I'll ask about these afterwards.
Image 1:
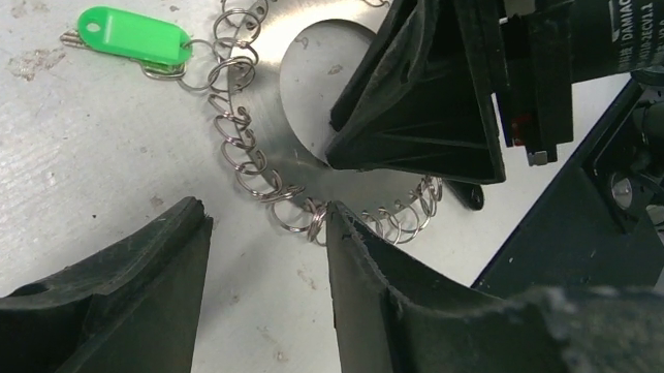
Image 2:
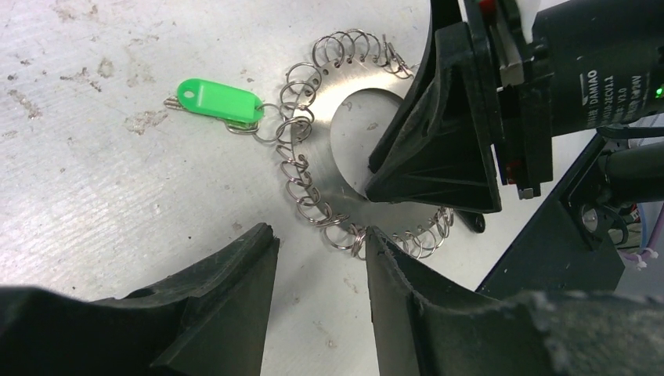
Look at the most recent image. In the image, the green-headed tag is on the left.
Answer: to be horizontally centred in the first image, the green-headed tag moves right.
